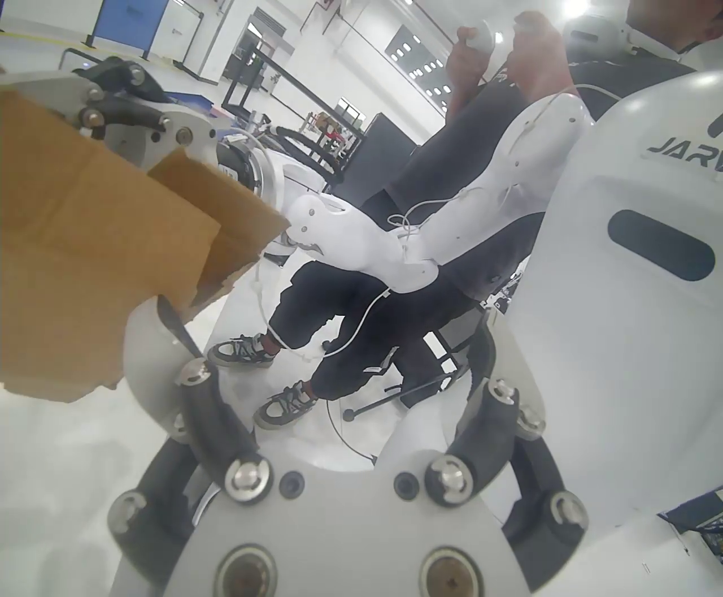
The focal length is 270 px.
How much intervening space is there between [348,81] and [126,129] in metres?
7.82

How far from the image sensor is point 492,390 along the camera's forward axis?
82 millimetres

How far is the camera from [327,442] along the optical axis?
1.25 m

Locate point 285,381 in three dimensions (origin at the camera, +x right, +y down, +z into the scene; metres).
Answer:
(-0.323, 0.411, 1.329)

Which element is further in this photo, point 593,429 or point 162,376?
point 593,429

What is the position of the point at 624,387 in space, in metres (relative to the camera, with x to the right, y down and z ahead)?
(0.201, 0.066, 0.185)

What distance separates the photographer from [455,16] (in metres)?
5.11

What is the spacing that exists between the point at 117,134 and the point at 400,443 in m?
0.42

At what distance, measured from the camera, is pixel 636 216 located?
170mm

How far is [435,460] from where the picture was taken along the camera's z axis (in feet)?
0.20

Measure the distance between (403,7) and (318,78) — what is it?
2.30m

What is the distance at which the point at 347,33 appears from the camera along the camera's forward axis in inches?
224.13

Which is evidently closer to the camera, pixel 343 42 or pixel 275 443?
pixel 275 443

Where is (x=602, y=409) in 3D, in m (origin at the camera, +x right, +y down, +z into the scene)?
(0.198, 0.088, 0.200)

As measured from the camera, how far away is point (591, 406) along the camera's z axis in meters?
0.21

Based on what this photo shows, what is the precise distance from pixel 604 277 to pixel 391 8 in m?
8.14

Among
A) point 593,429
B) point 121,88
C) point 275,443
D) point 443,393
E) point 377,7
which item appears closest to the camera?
point 121,88

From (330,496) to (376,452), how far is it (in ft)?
4.98

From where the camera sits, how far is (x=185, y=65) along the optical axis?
4.64 m

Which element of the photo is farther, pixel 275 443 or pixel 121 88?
pixel 275 443

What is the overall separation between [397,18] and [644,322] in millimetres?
8110

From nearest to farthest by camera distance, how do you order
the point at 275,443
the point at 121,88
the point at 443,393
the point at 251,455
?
the point at 251,455 → the point at 121,88 → the point at 443,393 → the point at 275,443

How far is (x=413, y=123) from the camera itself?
21.176 ft
